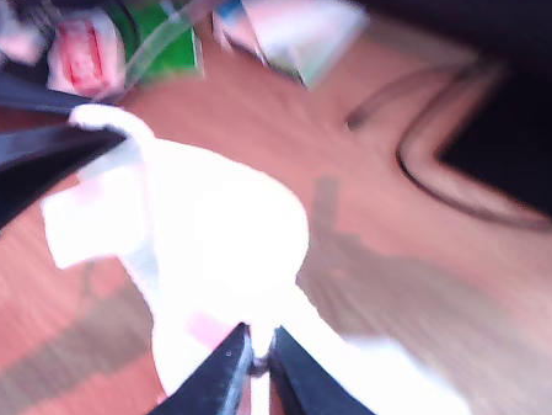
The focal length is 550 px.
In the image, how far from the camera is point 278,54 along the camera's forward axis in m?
0.588

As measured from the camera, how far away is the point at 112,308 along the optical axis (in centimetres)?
51.8

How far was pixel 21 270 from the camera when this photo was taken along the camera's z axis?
56.9 cm

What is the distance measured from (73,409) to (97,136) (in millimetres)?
353

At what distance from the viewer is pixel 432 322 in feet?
1.439

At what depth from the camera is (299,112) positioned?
580 millimetres

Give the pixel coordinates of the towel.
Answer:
(219, 234)

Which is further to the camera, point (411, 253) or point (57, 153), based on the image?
point (411, 253)

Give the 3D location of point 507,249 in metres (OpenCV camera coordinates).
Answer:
(0.184, 0.034, 0.454)

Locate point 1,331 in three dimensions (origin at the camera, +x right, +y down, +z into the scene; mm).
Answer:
(-271, 123, 537)

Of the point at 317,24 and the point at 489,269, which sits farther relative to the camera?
the point at 317,24

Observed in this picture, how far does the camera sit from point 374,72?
0.583 metres

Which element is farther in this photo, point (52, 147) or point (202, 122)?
point (202, 122)

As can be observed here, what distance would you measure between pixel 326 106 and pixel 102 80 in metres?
0.271

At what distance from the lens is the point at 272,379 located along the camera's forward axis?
0.111 m

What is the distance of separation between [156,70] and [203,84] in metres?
0.064

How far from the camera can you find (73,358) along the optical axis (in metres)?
0.502

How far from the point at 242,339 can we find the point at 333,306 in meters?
0.356
